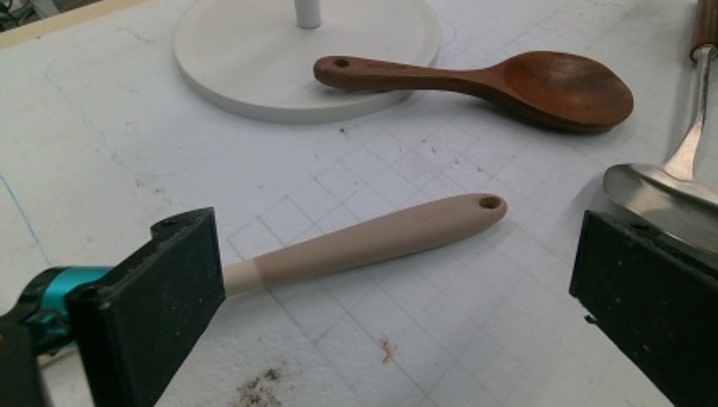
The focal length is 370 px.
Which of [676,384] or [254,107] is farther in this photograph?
[254,107]

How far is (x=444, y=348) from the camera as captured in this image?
0.16m

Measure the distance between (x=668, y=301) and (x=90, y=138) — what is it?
0.29 meters

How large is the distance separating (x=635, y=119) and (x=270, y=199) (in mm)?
252

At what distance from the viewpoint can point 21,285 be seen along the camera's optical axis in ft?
0.57

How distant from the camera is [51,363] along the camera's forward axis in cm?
14.9

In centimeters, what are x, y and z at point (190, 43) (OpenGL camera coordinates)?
(-12.7, 12.0, -27.4)

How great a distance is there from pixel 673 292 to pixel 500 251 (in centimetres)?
12.2

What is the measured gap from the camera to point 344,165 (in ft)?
0.72

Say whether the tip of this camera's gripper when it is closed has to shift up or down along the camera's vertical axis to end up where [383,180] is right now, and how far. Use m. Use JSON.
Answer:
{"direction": "up", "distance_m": 0.021}

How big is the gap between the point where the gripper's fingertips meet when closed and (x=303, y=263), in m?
0.07

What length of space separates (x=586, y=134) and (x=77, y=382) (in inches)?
11.95

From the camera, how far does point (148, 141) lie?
229 mm

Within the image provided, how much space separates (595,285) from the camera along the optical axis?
90 millimetres

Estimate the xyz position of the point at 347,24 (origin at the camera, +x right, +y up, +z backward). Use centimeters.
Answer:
(-0.9, 14.3, -29.3)

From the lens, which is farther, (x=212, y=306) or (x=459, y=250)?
(x=459, y=250)

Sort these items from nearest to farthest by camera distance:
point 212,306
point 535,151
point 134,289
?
point 134,289, point 212,306, point 535,151

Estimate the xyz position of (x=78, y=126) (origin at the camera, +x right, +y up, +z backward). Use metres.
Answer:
(-0.182, 0.050, -0.236)

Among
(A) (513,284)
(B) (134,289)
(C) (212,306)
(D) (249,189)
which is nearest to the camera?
(B) (134,289)

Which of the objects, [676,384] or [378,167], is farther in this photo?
[378,167]

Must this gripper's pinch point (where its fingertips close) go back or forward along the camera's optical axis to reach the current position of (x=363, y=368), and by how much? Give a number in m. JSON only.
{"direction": "forward", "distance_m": 0.042}

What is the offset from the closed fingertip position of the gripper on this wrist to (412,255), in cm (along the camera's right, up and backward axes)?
(1.7, -1.9, -7.4)

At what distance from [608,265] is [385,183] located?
0.14m

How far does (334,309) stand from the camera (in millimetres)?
170

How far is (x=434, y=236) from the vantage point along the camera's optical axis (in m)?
0.18

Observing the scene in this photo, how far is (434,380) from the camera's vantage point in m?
0.15

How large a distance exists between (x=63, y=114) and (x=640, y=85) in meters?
0.41
